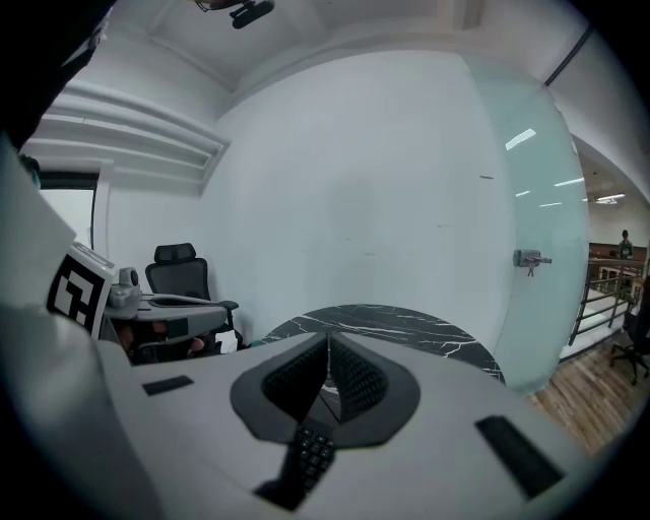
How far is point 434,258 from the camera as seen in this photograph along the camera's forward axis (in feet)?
2.277

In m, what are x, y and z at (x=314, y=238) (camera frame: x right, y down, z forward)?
(-0.086, -0.121, 0.911)

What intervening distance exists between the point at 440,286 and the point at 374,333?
1.480ft

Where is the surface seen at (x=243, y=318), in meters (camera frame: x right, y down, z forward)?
(-0.773, 0.545, 1.237)

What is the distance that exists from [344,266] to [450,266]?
566 millimetres

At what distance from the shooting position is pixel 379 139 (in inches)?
28.05

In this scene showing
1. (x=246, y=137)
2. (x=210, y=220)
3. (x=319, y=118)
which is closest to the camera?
(x=319, y=118)

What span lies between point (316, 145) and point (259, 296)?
114.1cm

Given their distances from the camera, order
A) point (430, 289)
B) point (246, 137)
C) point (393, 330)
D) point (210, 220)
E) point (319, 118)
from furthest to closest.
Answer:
point (210, 220) → point (246, 137) → point (319, 118) → point (430, 289) → point (393, 330)

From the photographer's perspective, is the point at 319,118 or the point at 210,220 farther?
the point at 210,220

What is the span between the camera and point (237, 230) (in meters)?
1.142

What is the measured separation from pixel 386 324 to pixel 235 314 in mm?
1339

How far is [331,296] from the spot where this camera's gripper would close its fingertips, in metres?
0.822

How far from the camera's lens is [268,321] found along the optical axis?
3.684 feet

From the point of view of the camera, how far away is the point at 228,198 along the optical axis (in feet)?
3.790

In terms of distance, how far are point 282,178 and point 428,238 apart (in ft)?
3.130

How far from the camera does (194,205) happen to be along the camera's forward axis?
4.231 feet

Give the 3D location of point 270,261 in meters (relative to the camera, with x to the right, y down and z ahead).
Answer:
(-0.409, 0.022, 1.045)

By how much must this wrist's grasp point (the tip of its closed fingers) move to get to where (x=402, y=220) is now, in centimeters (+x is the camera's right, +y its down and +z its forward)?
(38.6, -24.5, 62.6)

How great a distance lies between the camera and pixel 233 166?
1.110 meters

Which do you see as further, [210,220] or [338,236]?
[210,220]

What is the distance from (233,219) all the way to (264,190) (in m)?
0.405

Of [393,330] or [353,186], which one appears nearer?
[393,330]

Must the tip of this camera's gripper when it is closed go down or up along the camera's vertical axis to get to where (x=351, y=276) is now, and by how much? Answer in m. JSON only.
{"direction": "down", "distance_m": 0.051}

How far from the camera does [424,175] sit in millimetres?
663

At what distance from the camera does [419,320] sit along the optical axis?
61.0 cm

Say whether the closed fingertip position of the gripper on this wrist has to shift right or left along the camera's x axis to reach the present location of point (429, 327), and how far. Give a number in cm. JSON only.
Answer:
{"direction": "right", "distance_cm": 42.8}
